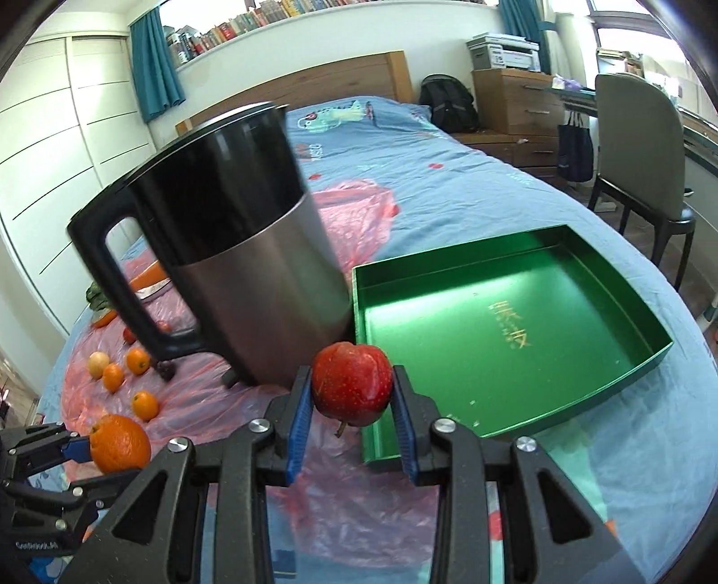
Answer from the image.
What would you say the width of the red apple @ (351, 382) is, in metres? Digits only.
0.032
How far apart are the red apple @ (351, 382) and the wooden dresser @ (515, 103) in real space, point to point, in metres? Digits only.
1.761
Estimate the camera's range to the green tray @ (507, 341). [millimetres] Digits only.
226
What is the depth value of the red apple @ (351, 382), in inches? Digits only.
3.9
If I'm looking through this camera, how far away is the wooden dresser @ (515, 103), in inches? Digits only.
41.4
